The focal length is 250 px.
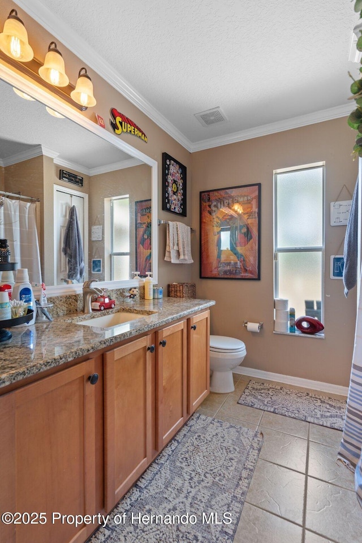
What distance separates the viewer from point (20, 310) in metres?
1.05

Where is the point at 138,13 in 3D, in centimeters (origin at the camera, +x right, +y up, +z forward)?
(-25, 151, 148)

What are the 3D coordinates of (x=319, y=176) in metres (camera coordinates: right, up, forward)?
(1.37, 0.93, 2.50)

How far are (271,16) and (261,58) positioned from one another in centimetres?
31

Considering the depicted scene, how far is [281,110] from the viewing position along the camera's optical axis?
94.4 inches

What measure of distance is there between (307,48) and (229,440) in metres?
2.71

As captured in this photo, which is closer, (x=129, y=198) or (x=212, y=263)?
(x=129, y=198)

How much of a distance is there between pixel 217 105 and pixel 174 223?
114 centimetres

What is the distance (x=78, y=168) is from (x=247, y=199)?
1778 mm

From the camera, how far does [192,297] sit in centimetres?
286

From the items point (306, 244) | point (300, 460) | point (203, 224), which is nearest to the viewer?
point (300, 460)

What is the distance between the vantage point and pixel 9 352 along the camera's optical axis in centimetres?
89

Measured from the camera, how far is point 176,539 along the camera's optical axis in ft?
3.70

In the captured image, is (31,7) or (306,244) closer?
(31,7)

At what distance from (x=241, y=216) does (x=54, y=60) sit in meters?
2.04

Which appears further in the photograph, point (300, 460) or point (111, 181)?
point (111, 181)

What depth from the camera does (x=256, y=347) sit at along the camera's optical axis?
2.74 meters

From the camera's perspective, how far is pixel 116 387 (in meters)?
1.18

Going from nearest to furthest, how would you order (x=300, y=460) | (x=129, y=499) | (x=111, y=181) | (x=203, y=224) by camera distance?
(x=129, y=499), (x=300, y=460), (x=111, y=181), (x=203, y=224)

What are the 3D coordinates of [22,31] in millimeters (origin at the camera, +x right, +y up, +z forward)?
(-763, 1158, 1225)

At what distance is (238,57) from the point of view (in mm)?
1798

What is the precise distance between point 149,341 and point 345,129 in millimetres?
2567

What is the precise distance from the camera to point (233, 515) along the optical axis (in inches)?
48.4
